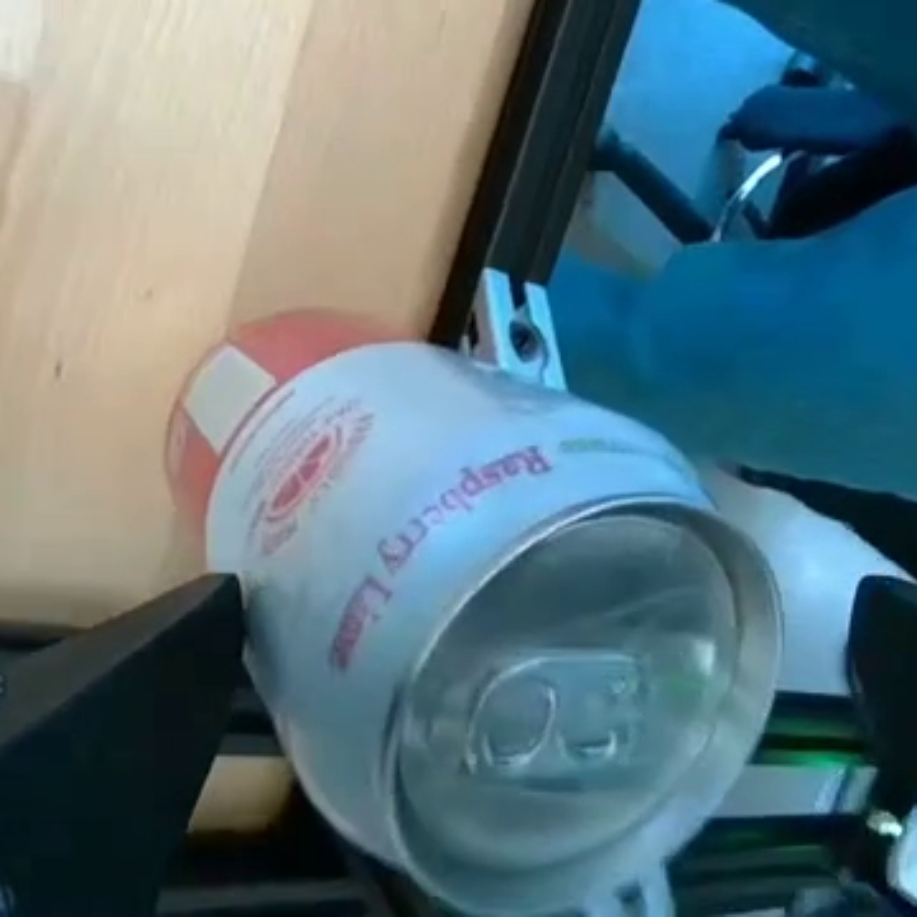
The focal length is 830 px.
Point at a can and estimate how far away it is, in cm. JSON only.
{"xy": [515, 597], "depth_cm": 9.7}
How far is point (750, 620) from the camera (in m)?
0.109
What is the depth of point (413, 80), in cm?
19.0
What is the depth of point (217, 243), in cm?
18.3
